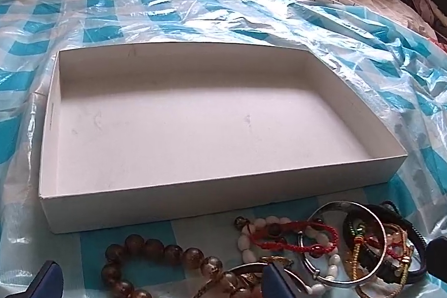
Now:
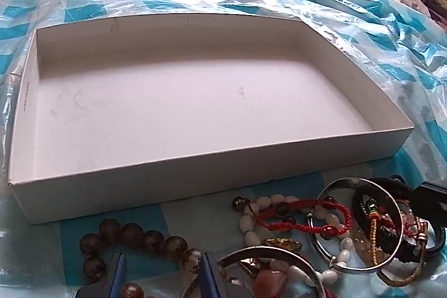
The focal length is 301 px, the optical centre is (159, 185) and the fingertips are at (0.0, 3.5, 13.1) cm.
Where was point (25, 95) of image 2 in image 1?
[50, 115]
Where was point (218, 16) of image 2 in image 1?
[229, 45]
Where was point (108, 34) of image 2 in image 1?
[126, 59]
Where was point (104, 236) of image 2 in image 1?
[128, 247]
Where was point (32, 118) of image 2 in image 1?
[55, 137]
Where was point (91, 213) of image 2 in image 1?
[108, 226]
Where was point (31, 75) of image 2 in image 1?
[54, 95]
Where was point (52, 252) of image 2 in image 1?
[72, 259]
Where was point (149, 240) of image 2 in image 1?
[169, 252]
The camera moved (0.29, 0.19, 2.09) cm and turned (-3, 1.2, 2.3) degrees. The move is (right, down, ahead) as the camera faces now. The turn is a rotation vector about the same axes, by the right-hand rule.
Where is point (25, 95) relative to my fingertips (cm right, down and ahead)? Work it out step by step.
Same point in image 1: (50, 115)
Lens distortion: too large to triangulate
Depth by eye: about 17.8 cm
Right of the camera: about -8.9 cm
Down from the camera: about -6.0 cm
Offset = (right, down, depth) - fingertips = (-8.9, -6.0, 17.8) - (0.0, 3.5, 13.1) = (-8.9, -9.5, 4.7) cm
Between the fingers? no
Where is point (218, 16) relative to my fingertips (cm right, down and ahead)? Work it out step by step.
Same point in image 1: (229, 45)
Lens distortion: too large to triangulate
Depth by eye: about 26.1 cm
Right of the camera: about 5.8 cm
Down from the camera: about -16.8 cm
Offset = (right, down, depth) - fingertips = (5.8, -16.8, 26.1) - (0.0, 3.5, 13.1) = (5.8, -20.3, 13.0) cm
Between the fingers? no
